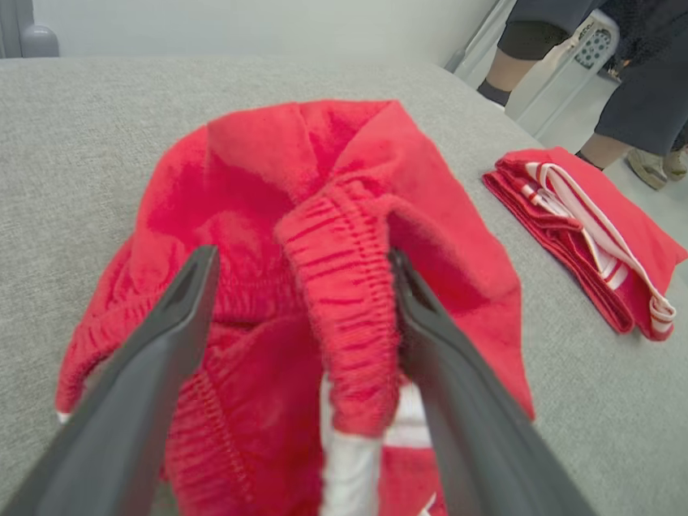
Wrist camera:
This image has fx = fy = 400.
Tell me the distance between the camera and point (x=584, y=185). Answer: 15.4 inches.
Check if point (x=120, y=92) is closer to camera than point (x=88, y=219). Yes or no? Answer: No.
am i right that point (x=117, y=410) is further from camera than point (x=155, y=98)
Yes or no? Answer: No.
